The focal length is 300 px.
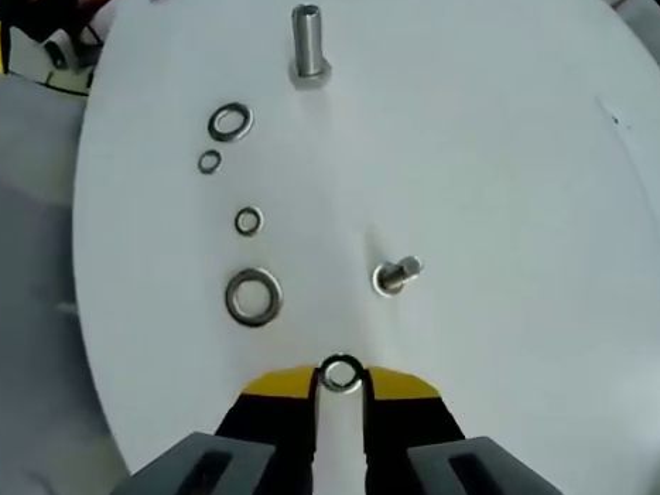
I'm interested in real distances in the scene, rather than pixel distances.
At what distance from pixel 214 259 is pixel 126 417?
0.140 metres

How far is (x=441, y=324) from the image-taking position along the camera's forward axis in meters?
0.169

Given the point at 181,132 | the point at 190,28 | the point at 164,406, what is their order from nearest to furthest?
the point at 164,406
the point at 181,132
the point at 190,28

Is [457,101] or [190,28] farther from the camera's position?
[190,28]

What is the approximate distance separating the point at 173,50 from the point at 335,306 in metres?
0.287

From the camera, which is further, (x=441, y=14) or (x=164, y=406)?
(x=441, y=14)

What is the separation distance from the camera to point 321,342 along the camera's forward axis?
6.60 inches

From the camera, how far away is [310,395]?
0.084m

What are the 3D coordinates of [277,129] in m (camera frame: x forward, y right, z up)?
(0.198, -0.037, 0.083)

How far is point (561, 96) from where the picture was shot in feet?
0.705

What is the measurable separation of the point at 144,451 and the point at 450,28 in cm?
45.9

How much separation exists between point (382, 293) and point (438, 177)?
8.7cm

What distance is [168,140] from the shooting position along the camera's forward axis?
0.650 ft

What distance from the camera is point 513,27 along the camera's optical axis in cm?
24.0

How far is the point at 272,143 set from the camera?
0.196 m

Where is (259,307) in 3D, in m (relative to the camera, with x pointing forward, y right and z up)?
(0.172, -0.042, -0.036)

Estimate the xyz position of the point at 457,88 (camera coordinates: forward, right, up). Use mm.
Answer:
(209, 107, 132)

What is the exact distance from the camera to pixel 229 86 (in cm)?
20.9

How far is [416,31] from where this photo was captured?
0.742 feet

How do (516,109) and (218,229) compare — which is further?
(516,109)

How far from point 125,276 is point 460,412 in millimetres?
242

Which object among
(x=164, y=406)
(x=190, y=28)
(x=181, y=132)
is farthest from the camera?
(x=190, y=28)

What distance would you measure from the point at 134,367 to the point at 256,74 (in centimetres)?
24.1
